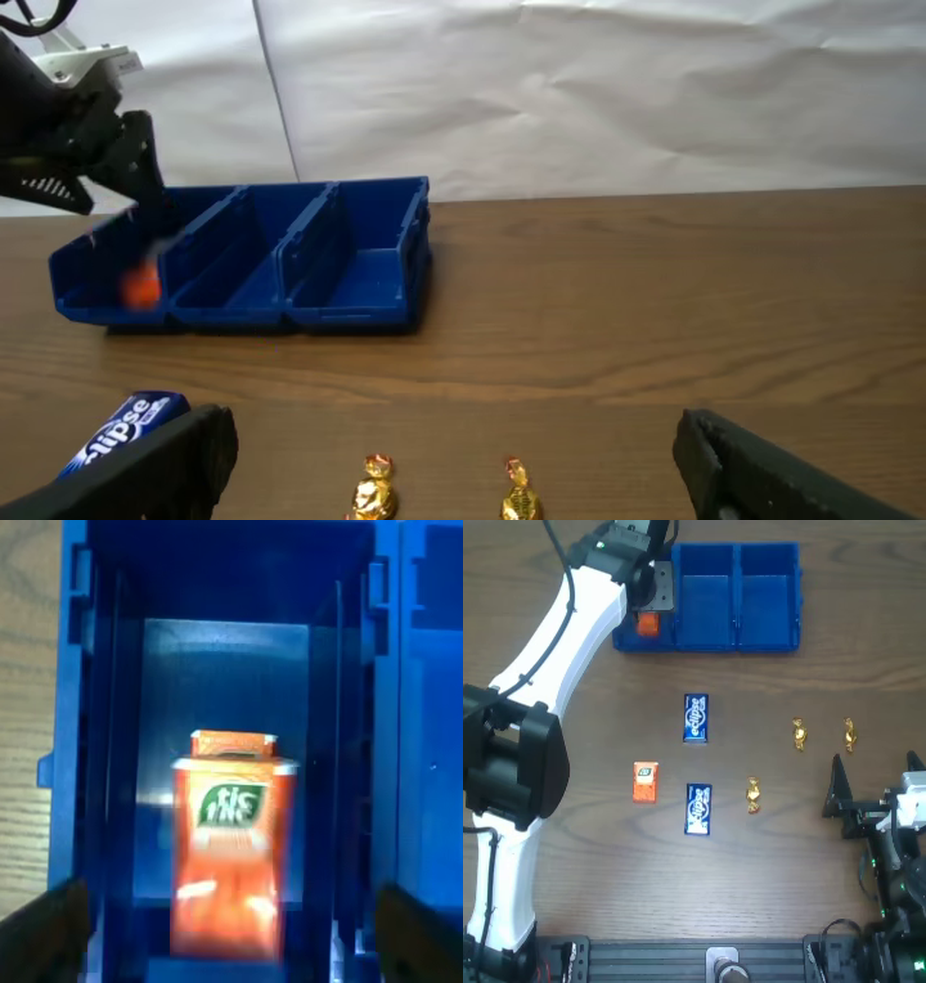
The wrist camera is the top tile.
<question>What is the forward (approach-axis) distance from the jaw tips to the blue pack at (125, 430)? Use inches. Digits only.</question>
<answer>5</answer>
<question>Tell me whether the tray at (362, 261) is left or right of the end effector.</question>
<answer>left</answer>
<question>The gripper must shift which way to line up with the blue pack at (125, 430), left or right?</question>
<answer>left</answer>
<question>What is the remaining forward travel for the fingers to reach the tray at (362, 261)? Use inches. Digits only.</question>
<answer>14</answer>
